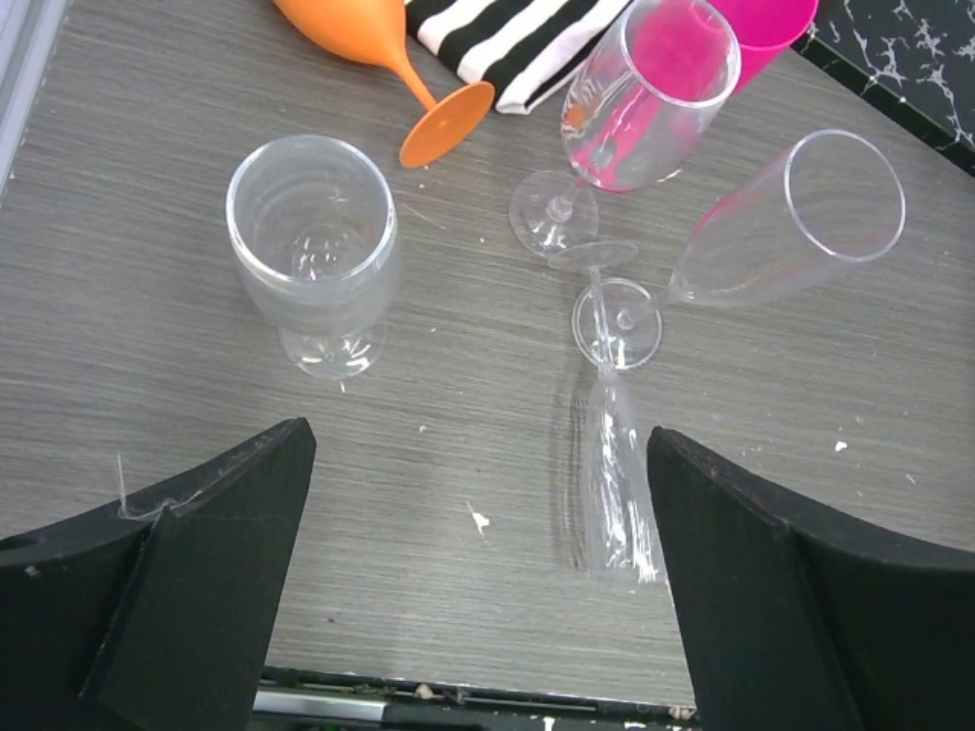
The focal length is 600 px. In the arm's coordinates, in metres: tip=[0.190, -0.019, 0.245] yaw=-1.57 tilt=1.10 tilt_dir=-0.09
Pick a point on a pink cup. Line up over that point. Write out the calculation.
Pink cup: pixel (767, 26)
Spot straight below the gripper: (411, 469)
Gap right in the image ~ 0.169 m
Gap up in the image ~ 0.231 m
Image right, in the arm's axes = (cos(yaw), sin(yaw)) = (cos(-1.57), sin(-1.57)) = (0.001, -1.000)
Image up, in the arm's axes = (-sin(yaw), cos(yaw)) = (1.000, 0.001)
Move = gap right * image right + gap up * image up = 0.169 * (0.001, -1.000) + 0.231 * (1.000, 0.001) = (0.231, -0.169) m
Target = tip + move = (0.190, -0.019) + (0.231, -0.169) = (0.421, -0.188) m
Length of the move = sqrt(0.231**2 + (-0.169)**2) = 0.286 m
Lined up before the move (within 0.02 m)? 0.286 >= 0.02, so no
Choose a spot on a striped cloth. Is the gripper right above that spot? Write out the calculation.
Striped cloth: pixel (526, 46)
Spot straight below the gripper: (411, 469)
Gap right in the image ~ 0.069 m
Gap up in the image ~ 0.303 m
Image right, in the arm's axes = (cos(yaw), sin(yaw)) = (cos(-1.57), sin(-1.57)) = (0.001, -1.000)
Image up, in the arm's axes = (-sin(yaw), cos(yaw)) = (1.000, 0.001)
Move = gap right * image right + gap up * image up = 0.069 * (0.001, -1.000) + 0.303 * (1.000, 0.001) = (0.303, -0.069) m
Target = tip + move = (0.190, -0.019) + (0.303, -0.069) = (0.493, -0.088) m
Length of the move = sqrt(0.303**2 + (-0.069)**2) = 0.311 m
Lined up (within 0.02 m)? 0.311 >= 0.02, so no
